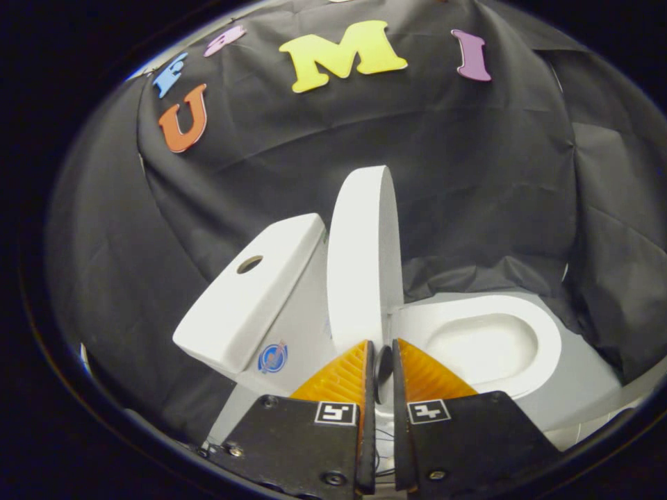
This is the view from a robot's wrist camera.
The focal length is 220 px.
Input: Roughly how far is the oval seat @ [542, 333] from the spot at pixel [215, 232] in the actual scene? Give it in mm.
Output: 1275 mm.
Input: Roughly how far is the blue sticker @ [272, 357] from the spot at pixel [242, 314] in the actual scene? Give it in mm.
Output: 69 mm.
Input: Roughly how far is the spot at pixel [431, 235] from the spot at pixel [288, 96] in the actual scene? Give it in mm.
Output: 889 mm.
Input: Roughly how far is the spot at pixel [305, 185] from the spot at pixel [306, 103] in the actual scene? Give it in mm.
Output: 371 mm.
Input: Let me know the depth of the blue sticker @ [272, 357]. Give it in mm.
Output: 223 mm.
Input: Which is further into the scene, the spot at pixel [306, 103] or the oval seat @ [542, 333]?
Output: The spot at pixel [306, 103].
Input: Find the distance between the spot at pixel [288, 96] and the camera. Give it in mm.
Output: 589 mm.
